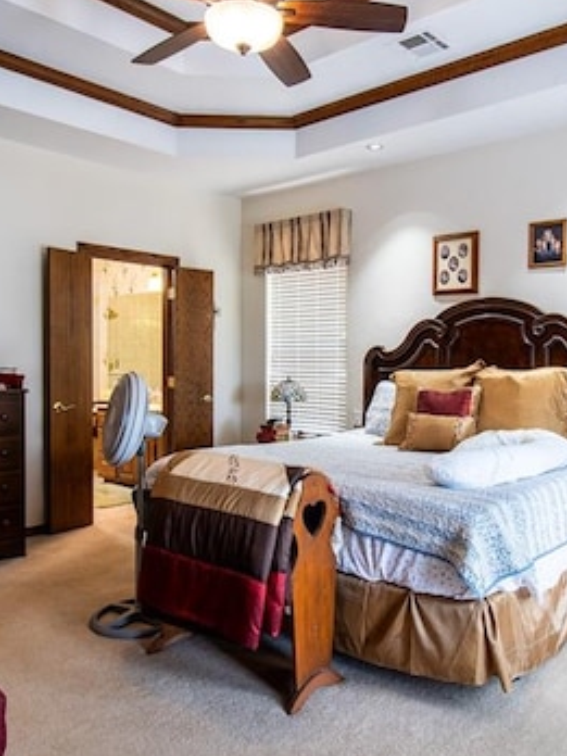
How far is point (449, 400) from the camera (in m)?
4.086
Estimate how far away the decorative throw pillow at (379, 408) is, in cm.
478.1
